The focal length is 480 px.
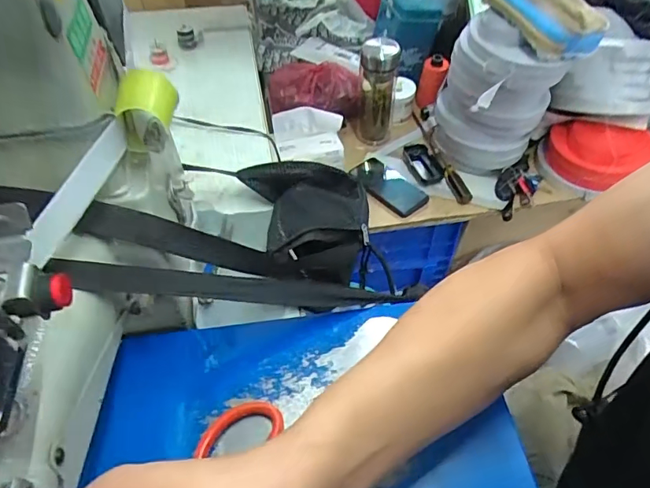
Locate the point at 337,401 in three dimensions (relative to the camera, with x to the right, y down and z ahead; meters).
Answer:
(0.007, 0.088, 0.273)

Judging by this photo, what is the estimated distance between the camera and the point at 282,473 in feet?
0.762

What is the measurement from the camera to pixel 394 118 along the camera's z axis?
1091mm

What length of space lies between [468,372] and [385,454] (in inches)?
2.89

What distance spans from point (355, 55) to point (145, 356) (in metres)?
0.993

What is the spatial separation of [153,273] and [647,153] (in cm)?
95.8

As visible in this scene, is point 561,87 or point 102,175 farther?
point 561,87

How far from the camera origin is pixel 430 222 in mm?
931

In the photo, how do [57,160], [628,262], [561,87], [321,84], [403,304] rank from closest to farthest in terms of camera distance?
[628,262]
[57,160]
[403,304]
[561,87]
[321,84]

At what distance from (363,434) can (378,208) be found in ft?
2.172

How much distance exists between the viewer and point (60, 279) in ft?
0.738

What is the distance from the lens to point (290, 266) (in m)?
0.464

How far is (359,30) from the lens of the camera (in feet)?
4.179

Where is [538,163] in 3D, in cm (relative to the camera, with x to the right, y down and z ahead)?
(46.0, -17.4, 104.1)

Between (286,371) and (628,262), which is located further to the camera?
(286,371)

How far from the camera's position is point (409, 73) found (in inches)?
43.65

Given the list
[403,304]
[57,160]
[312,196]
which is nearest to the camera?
[57,160]

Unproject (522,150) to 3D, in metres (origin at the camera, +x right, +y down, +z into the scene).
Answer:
(0.400, -0.189, 0.983)

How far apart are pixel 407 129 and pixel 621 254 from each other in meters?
0.869

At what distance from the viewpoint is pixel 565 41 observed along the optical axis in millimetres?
779

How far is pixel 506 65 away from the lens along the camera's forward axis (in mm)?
809

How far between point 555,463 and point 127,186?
18.02 inches

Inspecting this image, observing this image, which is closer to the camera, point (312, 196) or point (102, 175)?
point (102, 175)
